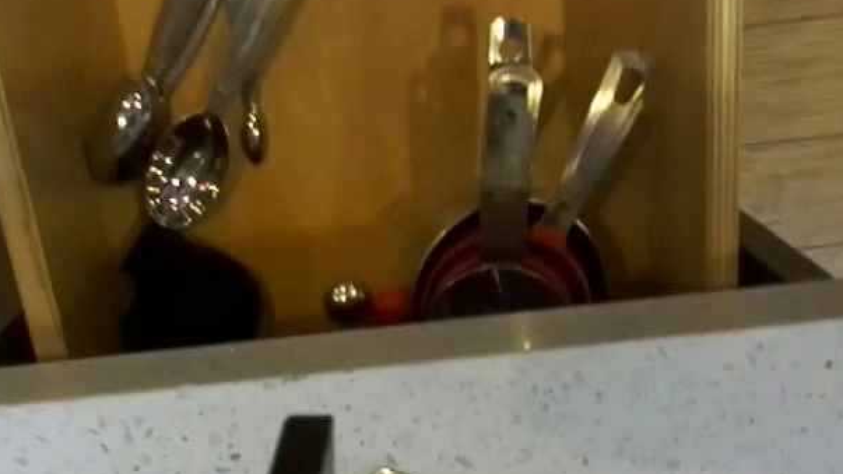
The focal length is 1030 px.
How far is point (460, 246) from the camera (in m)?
0.428
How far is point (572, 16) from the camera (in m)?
0.429
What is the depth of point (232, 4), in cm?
41.6
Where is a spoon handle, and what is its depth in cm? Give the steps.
Location: (617, 101)
Opposite edges: (559, 233), (640, 53)
Span in pixels = sqrt((640 - 559)**2 + (233 - 53)**2) = 197 px
True span ~ 7.6 cm
Depth = focal length * true span / span in pixels = 1030 * 7.6 / 197 = 39.7 cm
